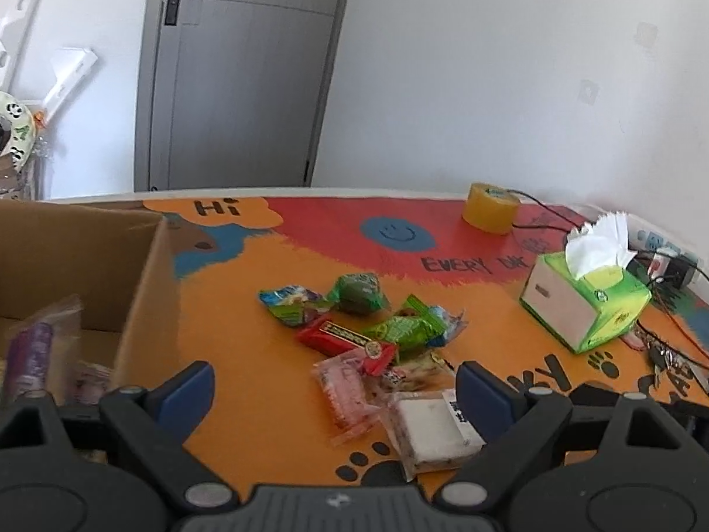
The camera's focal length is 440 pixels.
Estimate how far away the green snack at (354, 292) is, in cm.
36.7
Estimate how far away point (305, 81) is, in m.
1.874
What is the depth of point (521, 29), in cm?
93.1
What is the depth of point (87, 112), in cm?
150.6
